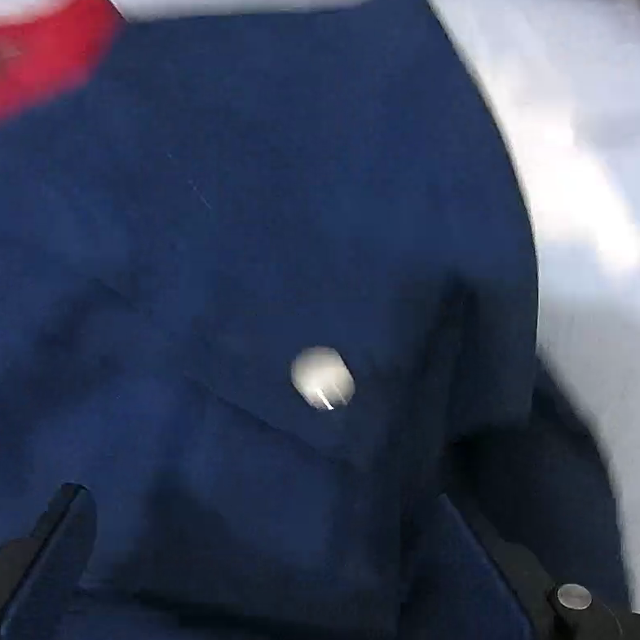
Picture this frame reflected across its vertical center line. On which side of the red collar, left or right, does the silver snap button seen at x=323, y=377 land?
left
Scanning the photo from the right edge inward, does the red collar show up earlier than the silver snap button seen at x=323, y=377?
no
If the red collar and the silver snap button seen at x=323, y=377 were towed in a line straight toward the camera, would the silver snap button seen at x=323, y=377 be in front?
yes
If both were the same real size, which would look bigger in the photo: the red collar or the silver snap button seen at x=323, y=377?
the silver snap button
